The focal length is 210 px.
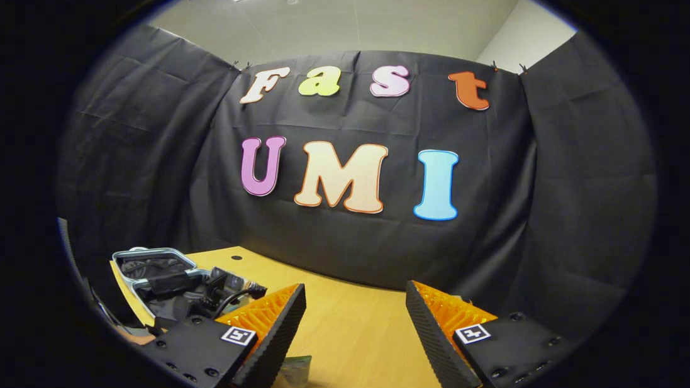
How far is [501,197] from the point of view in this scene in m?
0.654

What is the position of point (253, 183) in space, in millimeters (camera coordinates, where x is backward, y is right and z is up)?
(-856, -422, 53)

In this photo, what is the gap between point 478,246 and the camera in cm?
66.6

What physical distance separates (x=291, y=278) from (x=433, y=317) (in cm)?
72.6

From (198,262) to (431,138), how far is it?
45.03 inches

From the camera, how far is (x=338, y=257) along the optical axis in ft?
2.540

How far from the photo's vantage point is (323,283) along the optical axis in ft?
2.289

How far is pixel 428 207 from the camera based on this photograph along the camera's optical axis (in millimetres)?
711

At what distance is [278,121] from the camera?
0.879 m

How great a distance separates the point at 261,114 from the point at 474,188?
1078 millimetres

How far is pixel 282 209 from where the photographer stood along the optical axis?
83.9 cm

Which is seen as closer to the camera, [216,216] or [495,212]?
[495,212]

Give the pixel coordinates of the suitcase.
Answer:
(143, 263)

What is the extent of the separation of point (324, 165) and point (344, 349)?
72.4cm

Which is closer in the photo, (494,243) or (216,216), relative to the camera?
(494,243)

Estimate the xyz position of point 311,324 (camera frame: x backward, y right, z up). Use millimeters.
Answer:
(-438, -98, -402)

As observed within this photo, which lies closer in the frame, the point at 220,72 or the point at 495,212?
the point at 495,212

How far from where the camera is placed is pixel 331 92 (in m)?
0.853
